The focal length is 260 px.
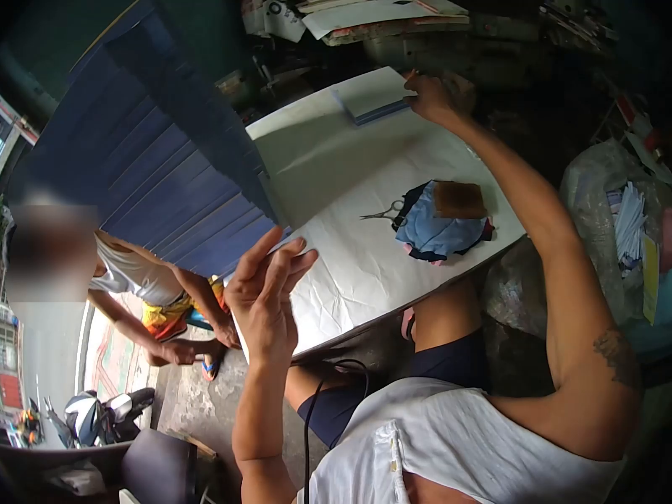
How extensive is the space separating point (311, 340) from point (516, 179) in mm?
405

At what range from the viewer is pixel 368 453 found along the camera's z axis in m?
0.222

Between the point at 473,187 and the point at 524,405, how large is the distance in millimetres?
360

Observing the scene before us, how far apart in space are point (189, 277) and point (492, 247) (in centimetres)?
74.7

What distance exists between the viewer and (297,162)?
0.539 m

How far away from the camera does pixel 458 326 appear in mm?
450

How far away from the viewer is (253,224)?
15.29 inches

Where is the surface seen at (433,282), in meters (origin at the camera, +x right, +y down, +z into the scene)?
(0.159, 0.049, 0.397)

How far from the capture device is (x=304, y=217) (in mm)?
484

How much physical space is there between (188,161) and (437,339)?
20.21 inches

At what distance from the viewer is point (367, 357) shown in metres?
1.078

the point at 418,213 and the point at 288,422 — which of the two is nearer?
the point at 418,213

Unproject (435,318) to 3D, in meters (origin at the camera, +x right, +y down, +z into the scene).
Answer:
(0.198, 0.133, 0.472)

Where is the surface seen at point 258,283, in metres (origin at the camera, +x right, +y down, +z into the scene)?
(-0.081, 0.033, 0.260)

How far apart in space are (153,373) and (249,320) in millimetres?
2476

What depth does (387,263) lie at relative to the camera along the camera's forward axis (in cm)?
42.5

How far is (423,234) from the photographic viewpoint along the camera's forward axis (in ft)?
1.379

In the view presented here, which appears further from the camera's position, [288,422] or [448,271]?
[288,422]

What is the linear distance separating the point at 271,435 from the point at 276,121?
0.674 meters

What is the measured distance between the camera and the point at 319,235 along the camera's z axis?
466mm
